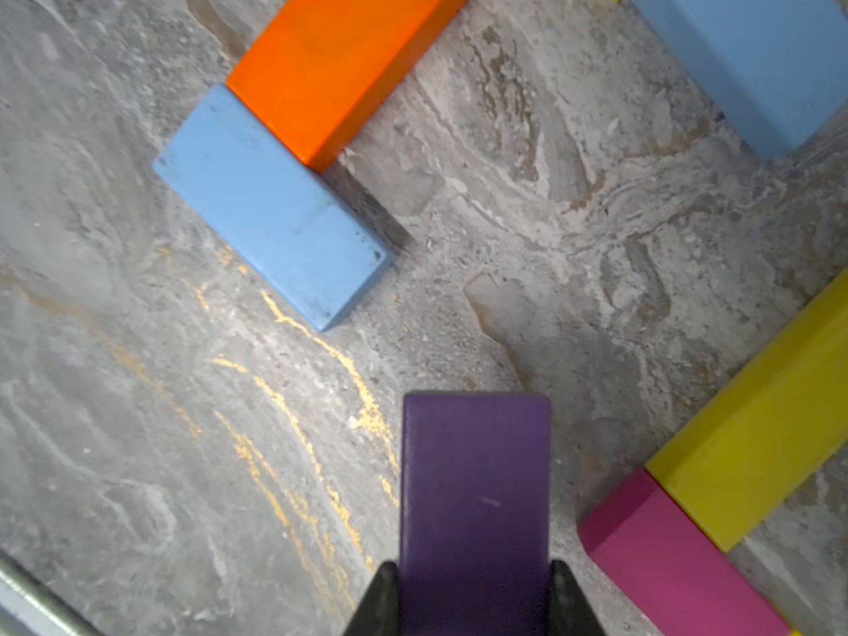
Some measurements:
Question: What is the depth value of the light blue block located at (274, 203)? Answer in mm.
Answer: 117 millimetres

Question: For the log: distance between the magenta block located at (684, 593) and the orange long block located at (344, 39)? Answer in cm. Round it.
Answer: 17 centimetres

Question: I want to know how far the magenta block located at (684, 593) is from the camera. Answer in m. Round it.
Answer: 0.13 metres

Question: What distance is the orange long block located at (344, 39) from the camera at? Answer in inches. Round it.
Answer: 4 inches

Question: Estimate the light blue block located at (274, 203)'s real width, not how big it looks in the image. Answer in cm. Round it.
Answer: 3 centimetres

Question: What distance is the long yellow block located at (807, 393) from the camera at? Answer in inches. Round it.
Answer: 5 inches

